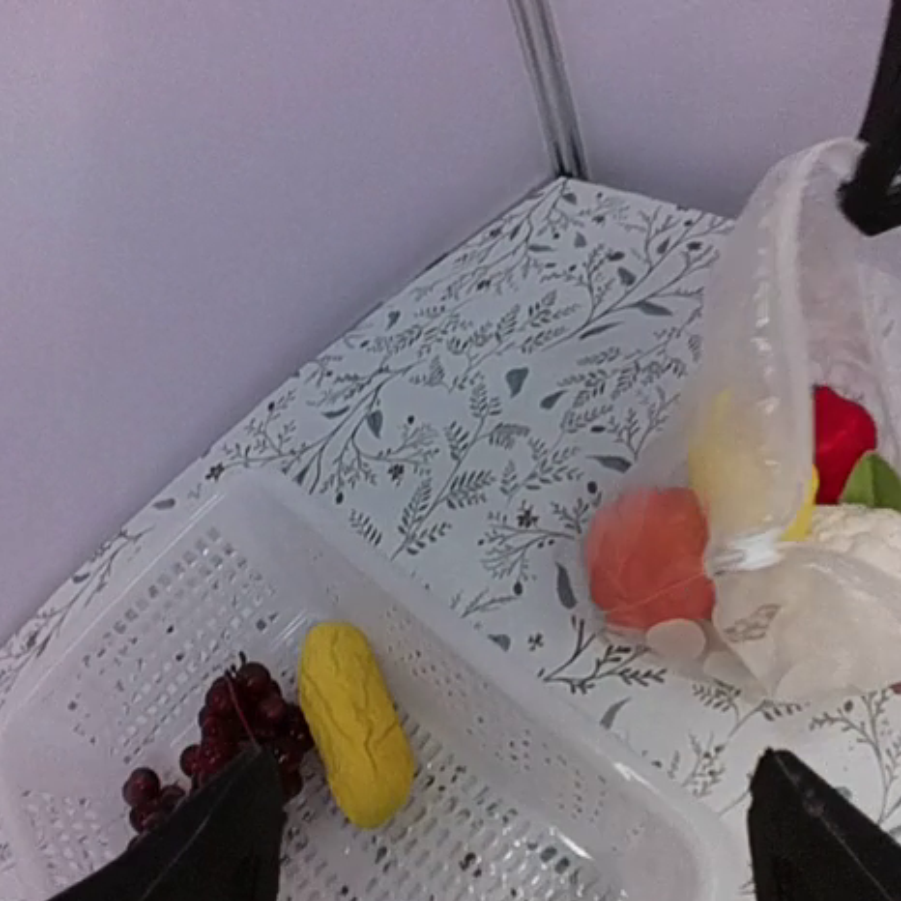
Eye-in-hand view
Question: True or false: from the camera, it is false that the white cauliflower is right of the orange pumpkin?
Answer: false

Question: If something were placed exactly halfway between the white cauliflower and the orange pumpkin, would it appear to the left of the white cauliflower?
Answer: yes

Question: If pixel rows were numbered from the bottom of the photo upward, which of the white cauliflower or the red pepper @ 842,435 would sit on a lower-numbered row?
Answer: the white cauliflower

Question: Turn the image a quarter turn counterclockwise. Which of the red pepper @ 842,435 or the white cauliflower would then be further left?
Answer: the red pepper

